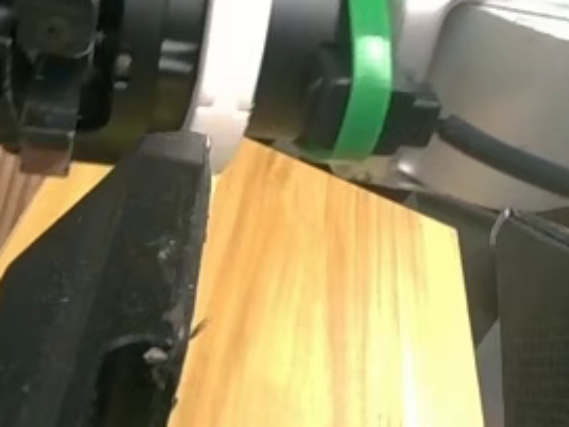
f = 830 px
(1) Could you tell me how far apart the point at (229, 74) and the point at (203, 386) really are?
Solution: approximately 275 millimetres
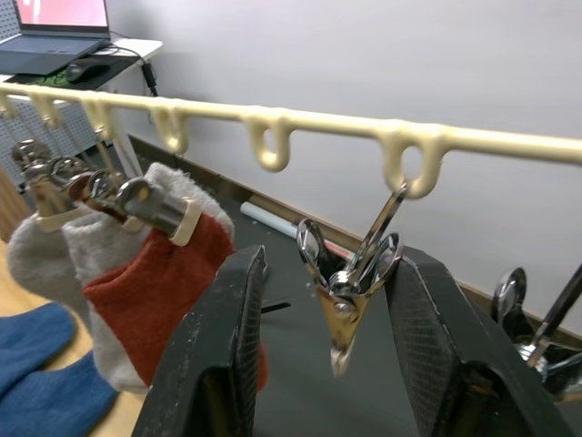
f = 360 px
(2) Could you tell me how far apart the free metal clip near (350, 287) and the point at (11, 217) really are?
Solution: approximately 496 millimetres
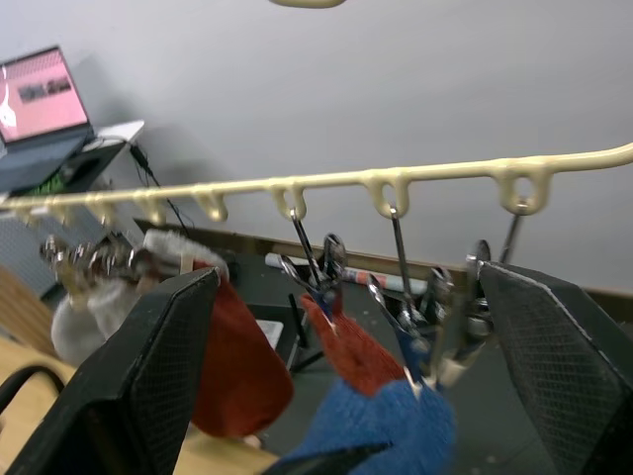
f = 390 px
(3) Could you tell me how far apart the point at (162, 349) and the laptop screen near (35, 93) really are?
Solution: approximately 1317 millimetres
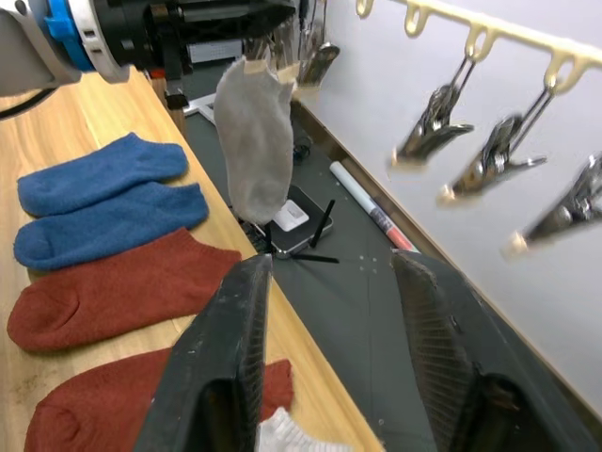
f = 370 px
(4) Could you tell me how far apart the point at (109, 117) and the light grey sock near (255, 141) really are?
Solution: approximately 269 millimetres
